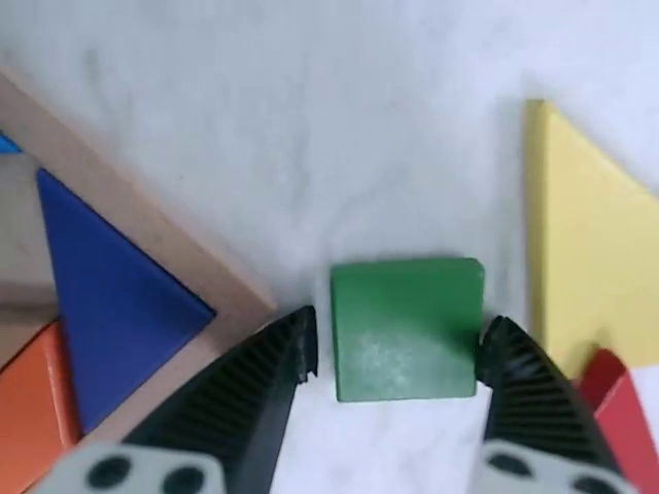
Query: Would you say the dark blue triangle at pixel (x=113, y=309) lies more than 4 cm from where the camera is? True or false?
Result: True
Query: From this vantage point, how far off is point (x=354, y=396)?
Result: 11.6 cm
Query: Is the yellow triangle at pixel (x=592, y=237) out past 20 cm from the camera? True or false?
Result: False
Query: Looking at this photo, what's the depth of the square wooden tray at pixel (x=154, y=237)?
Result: 10.1 cm
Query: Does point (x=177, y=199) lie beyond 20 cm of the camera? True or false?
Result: False
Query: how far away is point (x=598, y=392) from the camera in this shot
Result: 11.0 cm
